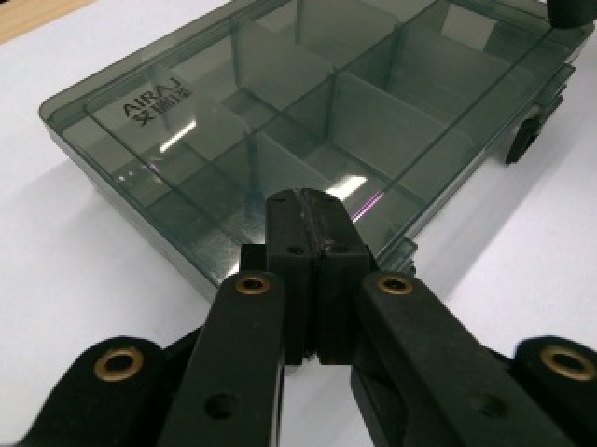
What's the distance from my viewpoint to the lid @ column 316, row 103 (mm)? Approximately 170 mm.
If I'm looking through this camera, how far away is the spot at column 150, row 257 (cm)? The depth is 16.5 cm.
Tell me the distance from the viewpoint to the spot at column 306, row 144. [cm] Around 18.8 cm.
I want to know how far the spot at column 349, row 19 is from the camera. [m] Somewhere near 0.208 m.
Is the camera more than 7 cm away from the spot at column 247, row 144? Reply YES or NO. YES
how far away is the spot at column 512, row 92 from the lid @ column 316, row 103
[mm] My estimate is 74 mm.
